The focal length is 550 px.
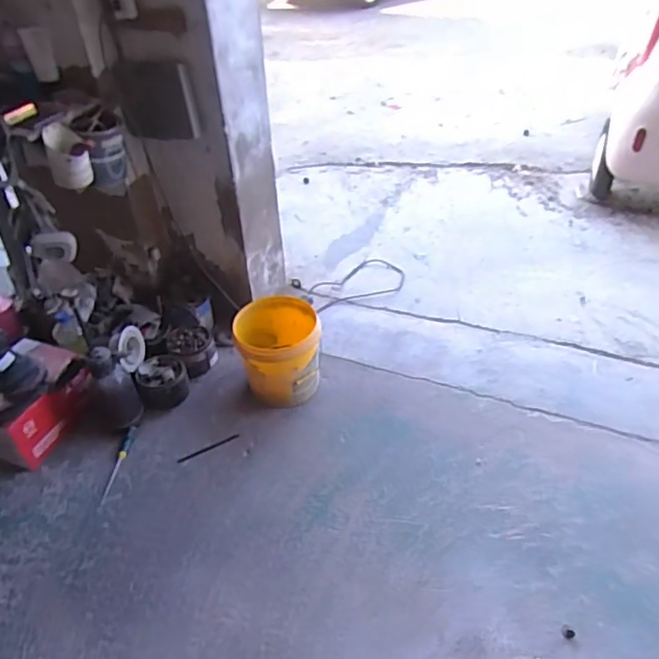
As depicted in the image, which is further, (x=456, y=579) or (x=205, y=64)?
(x=205, y=64)

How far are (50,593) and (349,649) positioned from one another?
0.725m

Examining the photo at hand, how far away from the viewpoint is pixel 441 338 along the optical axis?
1.968m

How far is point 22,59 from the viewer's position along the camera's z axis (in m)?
1.473

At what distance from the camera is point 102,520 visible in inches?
57.67

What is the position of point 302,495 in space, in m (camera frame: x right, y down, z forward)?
(-0.072, 0.445, 1.480)

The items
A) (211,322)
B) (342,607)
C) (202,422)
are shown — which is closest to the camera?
(342,607)

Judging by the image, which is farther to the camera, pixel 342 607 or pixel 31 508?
pixel 31 508

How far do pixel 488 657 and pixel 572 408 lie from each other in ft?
2.585

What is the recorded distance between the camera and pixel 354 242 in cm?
262.6

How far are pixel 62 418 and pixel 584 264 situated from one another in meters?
2.126

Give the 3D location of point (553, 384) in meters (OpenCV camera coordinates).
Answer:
(0.707, 0.174, 1.743)

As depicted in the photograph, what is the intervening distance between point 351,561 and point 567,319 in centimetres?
127.1

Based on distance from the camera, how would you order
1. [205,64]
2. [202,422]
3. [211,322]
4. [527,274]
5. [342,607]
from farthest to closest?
[527,274], [211,322], [202,422], [205,64], [342,607]

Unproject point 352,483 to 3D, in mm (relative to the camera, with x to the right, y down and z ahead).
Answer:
(62, 419, 1500)

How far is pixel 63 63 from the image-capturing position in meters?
1.504

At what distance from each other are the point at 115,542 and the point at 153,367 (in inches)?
22.29

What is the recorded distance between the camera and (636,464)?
1.503m

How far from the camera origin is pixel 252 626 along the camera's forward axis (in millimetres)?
1246

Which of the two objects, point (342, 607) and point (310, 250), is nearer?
point (342, 607)

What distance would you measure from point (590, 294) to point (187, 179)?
1.596m

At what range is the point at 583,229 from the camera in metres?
2.668

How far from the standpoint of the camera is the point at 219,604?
127.0cm
